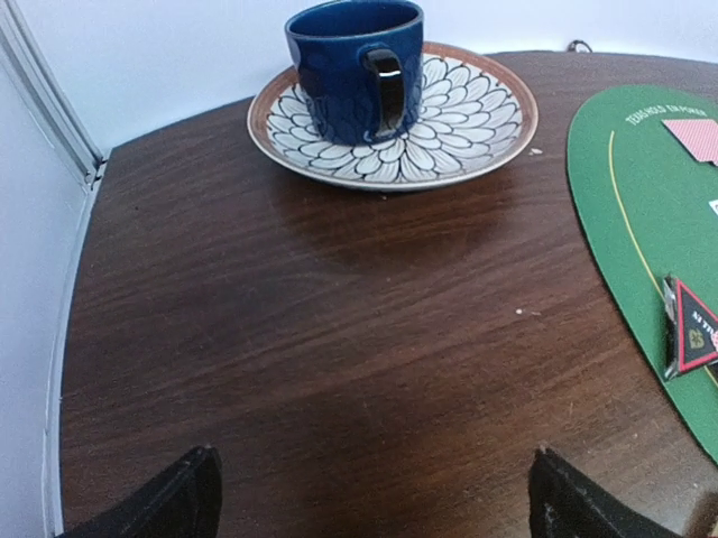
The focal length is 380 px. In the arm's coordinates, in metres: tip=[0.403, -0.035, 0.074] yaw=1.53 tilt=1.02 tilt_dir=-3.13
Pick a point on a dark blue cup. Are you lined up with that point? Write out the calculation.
Dark blue cup: pixel (357, 67)
Going straight down, the gripper lands at: (384, 486)
Offset right in the picture ~ -0.008 m
Offset up in the picture ~ 0.199 m
Picture right, in the arm's axes = (cos(yaw), sin(yaw)) = (cos(1.53), sin(1.53)) = (0.041, 0.999)
Picture up, in the arm's axes = (-sin(yaw), cos(yaw)) = (-0.999, 0.041)
Move = offset right * picture right + offset up * picture up = -0.008 * (0.041, 0.999) + 0.199 * (-0.999, 0.041) = (-0.199, 0.000) m
New position = tip + move = (0.403, -0.035) + (-0.199, 0.000) = (0.204, -0.035) m
Length of the move = sqrt((-0.199)**2 + 0.000**2) = 0.199 m
Lined up (within 0.02 m)? 0.199 >= 0.02, so no
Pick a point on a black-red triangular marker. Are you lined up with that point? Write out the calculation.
Black-red triangular marker: pixel (695, 327)
Going straight down, the gripper lands at: (384, 486)
Offset right in the picture ~ 0.177 m
Offset up in the picture ~ 0.058 m
Picture right, in the arm's axes = (cos(yaw), sin(yaw)) = (cos(1.53), sin(1.53)) = (0.041, 0.999)
Picture up, in the arm's axes = (-sin(yaw), cos(yaw)) = (-0.999, 0.041)
Move = offset right * picture right + offset up * picture up = 0.177 * (0.041, 0.999) + 0.058 * (-0.999, 0.041) = (-0.051, 0.179) m
New position = tip + move = (0.403, -0.035) + (-0.051, 0.179) = (0.352, 0.144) m
Length of the move = sqrt((-0.051)**2 + 0.179**2) = 0.186 m
Lined up (within 0.02 m)? 0.186 >= 0.02, so no
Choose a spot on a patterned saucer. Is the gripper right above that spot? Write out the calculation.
Patterned saucer: pixel (471, 124)
Going straight down, the gripper lands at: (384, 486)
Offset right in the picture ~ 0.069 m
Offset up in the picture ~ 0.235 m
Picture right, in the arm's axes = (cos(yaw), sin(yaw)) = (cos(1.53), sin(1.53)) = (0.041, 0.999)
Picture up, in the arm's axes = (-sin(yaw), cos(yaw)) = (-0.999, 0.041)
Move = offset right * picture right + offset up * picture up = 0.069 * (0.041, 0.999) + 0.235 * (-0.999, 0.041) = (-0.232, 0.079) m
New position = tip + move = (0.403, -0.035) + (-0.232, 0.079) = (0.171, 0.044) m
Length of the move = sqrt((-0.232)**2 + 0.079**2) = 0.245 m
Lined up (within 0.02 m)? 0.245 >= 0.02, so no
